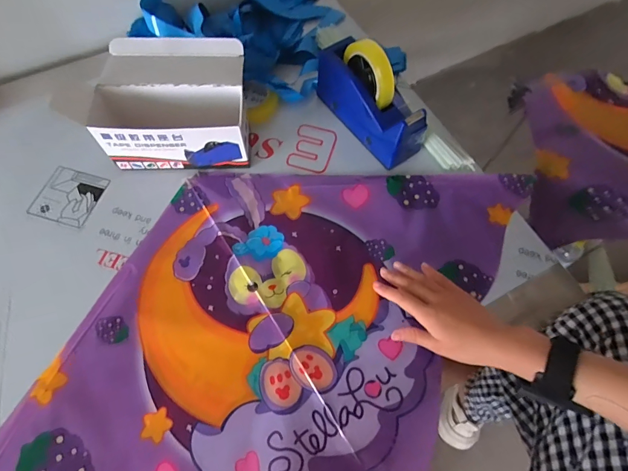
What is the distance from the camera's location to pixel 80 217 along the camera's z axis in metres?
0.560

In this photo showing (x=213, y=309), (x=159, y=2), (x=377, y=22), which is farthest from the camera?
(x=377, y=22)

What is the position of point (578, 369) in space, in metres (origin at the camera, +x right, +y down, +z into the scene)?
(0.258, 0.131, 0.361)

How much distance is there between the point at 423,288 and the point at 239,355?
25.2 cm

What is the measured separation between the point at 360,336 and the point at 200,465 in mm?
242

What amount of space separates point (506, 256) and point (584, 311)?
0.120m

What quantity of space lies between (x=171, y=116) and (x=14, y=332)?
0.360 metres

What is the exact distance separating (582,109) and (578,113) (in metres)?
0.013

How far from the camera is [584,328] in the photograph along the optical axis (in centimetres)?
45.1

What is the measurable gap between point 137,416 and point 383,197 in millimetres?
447

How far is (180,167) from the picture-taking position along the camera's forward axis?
592 millimetres

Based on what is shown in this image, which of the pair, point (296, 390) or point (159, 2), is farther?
point (159, 2)

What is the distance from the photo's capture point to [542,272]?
1.744ft

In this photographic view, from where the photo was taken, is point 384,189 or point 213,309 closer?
point 213,309

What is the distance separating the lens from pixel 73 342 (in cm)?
47.8

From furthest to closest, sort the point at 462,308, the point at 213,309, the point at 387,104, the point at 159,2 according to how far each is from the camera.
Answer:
the point at 159,2, the point at 387,104, the point at 213,309, the point at 462,308

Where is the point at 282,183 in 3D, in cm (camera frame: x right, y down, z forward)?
(-5.1, -8.3, 59.3)

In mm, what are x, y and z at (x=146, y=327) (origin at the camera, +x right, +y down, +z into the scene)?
(-224, 123, 495)

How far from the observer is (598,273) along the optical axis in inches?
37.37

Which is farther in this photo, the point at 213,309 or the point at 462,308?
the point at 213,309

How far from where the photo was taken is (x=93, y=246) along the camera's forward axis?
541 millimetres

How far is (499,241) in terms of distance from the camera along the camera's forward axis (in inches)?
22.02

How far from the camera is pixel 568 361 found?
36.6cm
